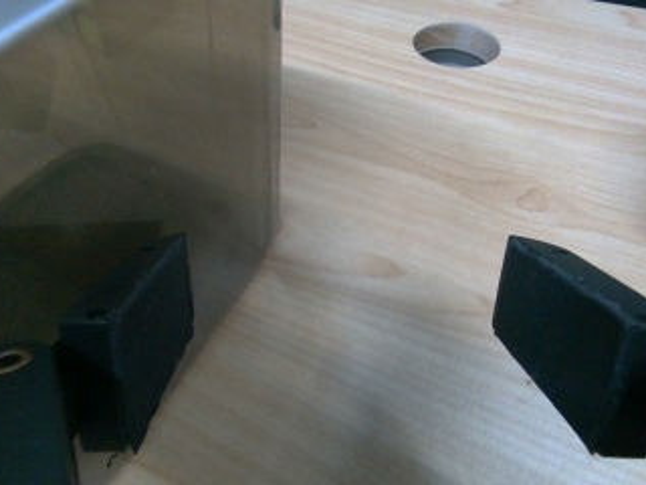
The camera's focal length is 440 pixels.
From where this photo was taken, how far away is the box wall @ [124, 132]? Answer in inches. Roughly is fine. approximately 3 inches
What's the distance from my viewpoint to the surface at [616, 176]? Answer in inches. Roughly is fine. approximately 8 inches
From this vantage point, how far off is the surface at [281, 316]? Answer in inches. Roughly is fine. approximately 6 inches
